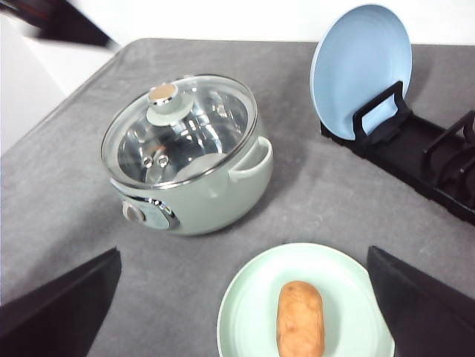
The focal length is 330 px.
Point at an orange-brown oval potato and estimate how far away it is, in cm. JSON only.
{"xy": [300, 332], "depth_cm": 35.1}
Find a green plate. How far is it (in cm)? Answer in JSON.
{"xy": [357, 332], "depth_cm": 38.3}
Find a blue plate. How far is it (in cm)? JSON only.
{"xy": [364, 55], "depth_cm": 53.6}
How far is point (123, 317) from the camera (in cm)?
46.8
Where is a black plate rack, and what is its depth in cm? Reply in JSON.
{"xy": [449, 180], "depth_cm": 46.9}
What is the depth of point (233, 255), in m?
0.491
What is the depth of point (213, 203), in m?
0.453
